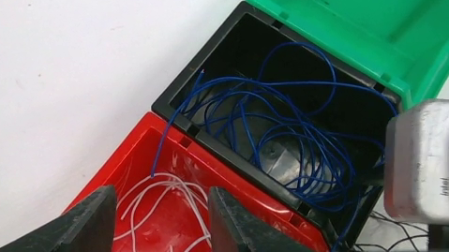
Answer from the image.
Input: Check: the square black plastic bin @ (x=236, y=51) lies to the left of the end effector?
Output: No.
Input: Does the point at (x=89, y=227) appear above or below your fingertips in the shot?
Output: The point at (x=89, y=227) appears below the fingertips in the shot.
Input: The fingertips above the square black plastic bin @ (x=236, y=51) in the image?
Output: No.
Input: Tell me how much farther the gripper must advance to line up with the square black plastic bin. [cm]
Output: 18.9 cm from the fingertips.
